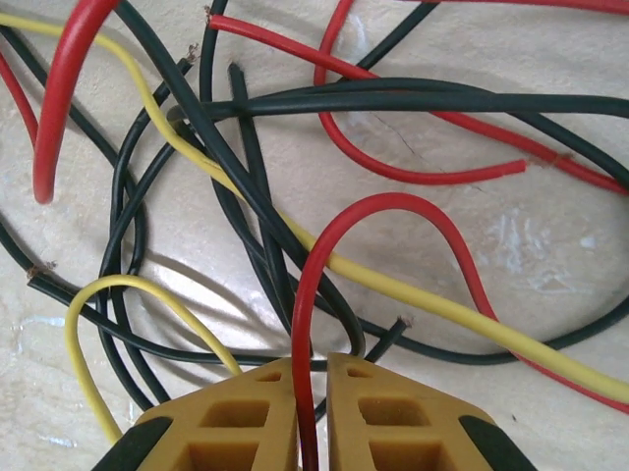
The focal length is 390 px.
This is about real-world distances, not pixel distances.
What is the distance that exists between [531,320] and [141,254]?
4.62 inches

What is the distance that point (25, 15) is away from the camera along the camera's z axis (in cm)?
11.6

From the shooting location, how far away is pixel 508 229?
0.346 ft

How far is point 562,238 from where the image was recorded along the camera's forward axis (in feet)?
0.341

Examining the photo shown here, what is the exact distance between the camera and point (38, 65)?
0.383ft

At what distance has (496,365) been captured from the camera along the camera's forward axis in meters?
0.112

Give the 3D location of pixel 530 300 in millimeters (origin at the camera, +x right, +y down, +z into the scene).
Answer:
(61, 19, 108)

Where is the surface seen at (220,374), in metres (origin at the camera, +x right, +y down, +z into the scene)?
(-0.030, 0.046, 0.126)

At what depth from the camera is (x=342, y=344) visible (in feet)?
0.387

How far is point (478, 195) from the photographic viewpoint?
0.105 metres

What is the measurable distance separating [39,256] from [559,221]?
16.0 centimetres

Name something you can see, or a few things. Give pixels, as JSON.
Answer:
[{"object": "red cable", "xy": [393, 201]}]

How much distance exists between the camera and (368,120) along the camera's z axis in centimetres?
10.6

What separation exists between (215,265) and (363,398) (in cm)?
6.6

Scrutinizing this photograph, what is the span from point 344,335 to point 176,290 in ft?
0.180
